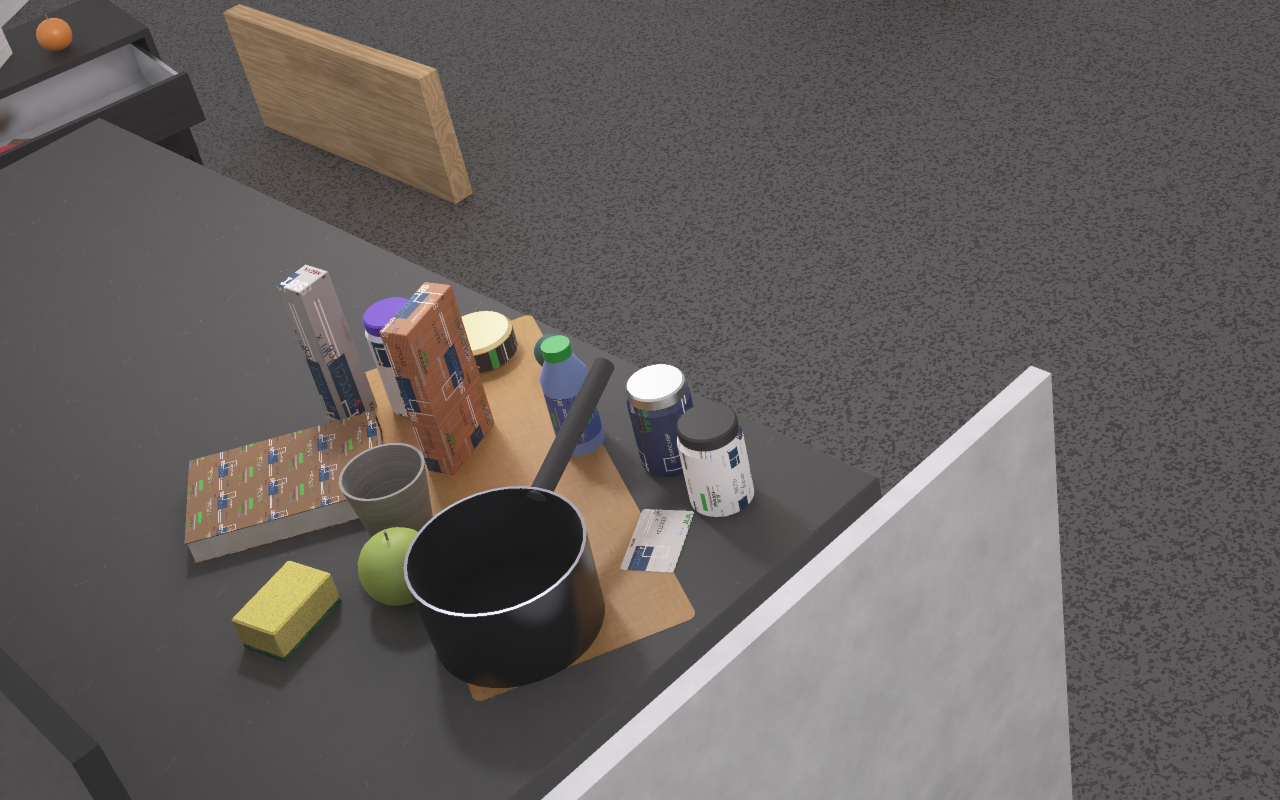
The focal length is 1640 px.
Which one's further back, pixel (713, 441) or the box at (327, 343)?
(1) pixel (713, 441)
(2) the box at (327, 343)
2
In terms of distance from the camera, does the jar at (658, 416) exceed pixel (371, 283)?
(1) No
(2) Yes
1
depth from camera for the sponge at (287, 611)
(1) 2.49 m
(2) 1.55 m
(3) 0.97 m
2
